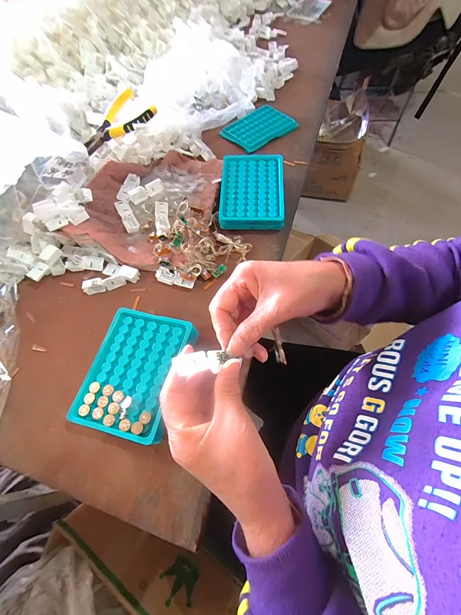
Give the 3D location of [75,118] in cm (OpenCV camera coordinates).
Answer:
(-29.7, -36.1, 52.0)

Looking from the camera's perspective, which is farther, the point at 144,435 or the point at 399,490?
the point at 144,435

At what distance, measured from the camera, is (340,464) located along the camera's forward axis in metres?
0.225

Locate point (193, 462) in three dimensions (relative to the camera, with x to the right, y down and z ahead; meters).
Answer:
(-0.026, 0.110, 0.192)

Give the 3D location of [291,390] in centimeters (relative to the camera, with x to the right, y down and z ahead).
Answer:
(10.9, 14.9, 48.7)

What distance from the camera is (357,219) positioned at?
4.428 ft

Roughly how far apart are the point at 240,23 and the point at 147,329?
95.0cm

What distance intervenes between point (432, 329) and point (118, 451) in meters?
0.337

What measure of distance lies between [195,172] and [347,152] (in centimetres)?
100.4

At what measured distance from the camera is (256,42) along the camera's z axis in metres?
0.687

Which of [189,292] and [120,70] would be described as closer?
[189,292]

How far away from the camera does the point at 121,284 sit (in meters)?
0.391

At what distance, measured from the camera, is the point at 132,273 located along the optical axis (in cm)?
38.3

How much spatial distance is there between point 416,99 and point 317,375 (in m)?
2.508

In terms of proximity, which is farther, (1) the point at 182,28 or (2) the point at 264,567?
(1) the point at 182,28

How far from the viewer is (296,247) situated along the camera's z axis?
1.118 m

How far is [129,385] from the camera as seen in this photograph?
29.1cm

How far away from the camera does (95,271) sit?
15.84 inches

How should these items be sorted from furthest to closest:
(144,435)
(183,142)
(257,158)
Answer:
(183,142) > (257,158) > (144,435)

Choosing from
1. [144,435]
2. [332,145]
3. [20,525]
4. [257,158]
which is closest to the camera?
[144,435]

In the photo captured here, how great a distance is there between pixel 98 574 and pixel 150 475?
0.311 meters

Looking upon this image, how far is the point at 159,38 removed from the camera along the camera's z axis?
2.109ft

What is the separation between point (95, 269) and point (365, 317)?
36.6 cm
